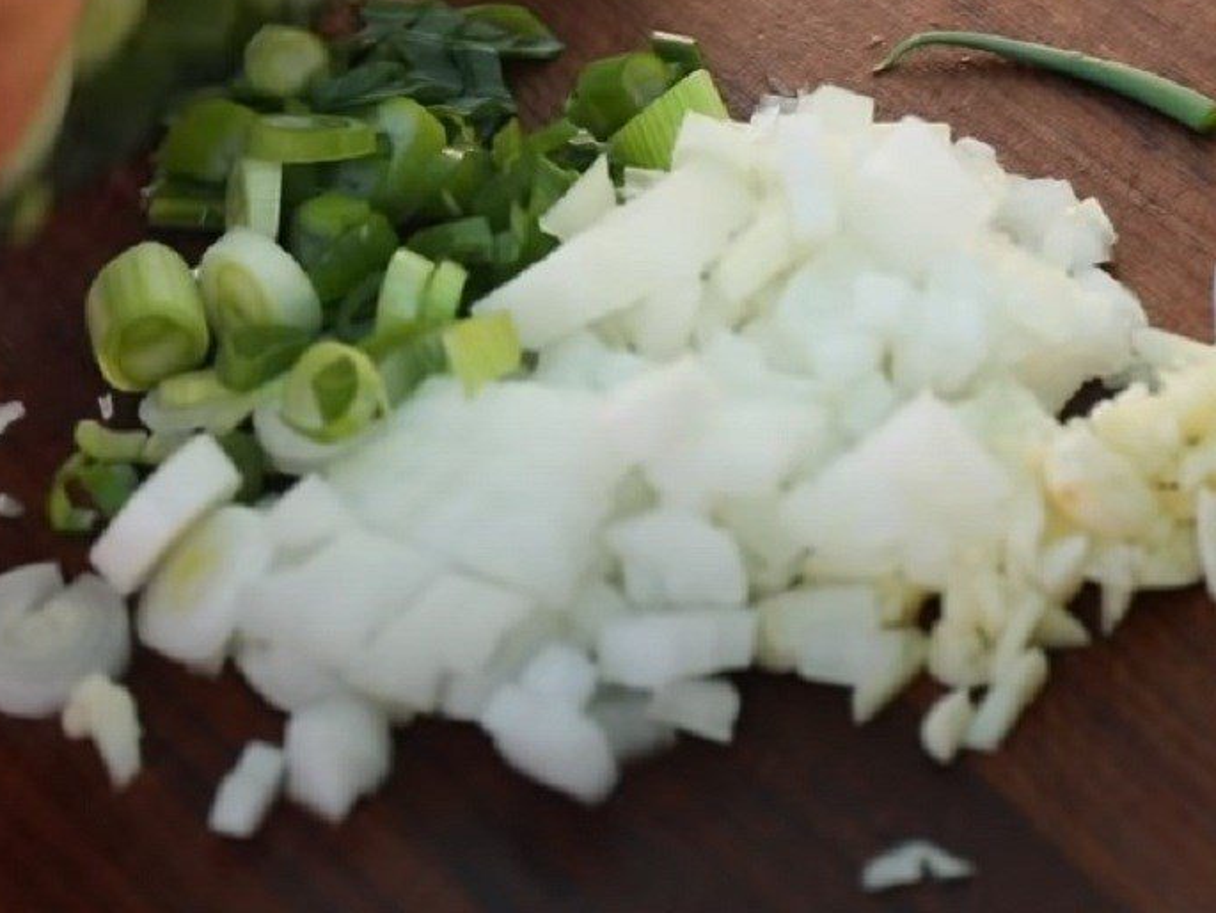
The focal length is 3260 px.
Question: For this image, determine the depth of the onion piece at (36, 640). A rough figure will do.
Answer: 0.42 meters

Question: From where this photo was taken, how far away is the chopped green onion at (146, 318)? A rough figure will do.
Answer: 0.44 meters

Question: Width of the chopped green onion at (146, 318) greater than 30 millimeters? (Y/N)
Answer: N

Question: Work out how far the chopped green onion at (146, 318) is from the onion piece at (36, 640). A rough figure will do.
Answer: 0.05 meters

